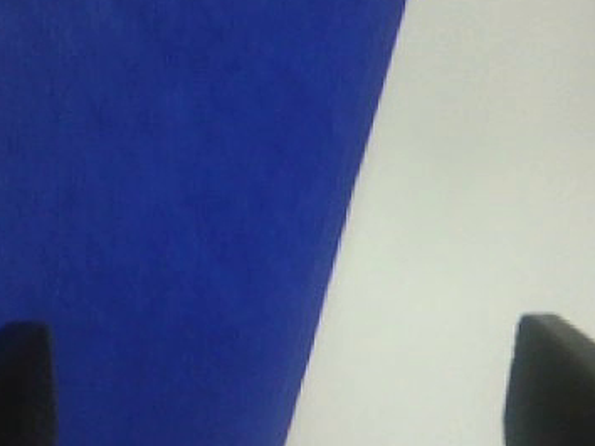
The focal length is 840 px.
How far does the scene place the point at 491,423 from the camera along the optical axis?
11.44 inches

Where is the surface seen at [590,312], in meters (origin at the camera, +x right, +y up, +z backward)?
(0.093, -0.028, -0.273)

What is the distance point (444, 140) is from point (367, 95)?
1.09 inches

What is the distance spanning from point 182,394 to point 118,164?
85 mm

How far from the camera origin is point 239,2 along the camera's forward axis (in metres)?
0.25

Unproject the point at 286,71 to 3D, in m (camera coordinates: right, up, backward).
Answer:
(-0.003, 0.046, -0.254)

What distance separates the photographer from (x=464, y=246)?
0.885ft

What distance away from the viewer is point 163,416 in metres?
0.30

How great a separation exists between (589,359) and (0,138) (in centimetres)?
21.7

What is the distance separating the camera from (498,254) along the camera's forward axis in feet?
0.89

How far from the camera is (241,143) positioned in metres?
0.26

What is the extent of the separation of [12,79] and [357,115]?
0.11m

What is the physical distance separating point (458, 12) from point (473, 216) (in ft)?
0.21

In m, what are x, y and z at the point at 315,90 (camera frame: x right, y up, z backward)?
(0.005, 0.041, -0.255)

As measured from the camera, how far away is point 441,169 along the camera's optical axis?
26.2cm

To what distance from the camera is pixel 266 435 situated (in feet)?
0.99

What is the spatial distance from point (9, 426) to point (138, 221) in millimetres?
175

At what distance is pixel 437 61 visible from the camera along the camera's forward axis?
25.0 cm
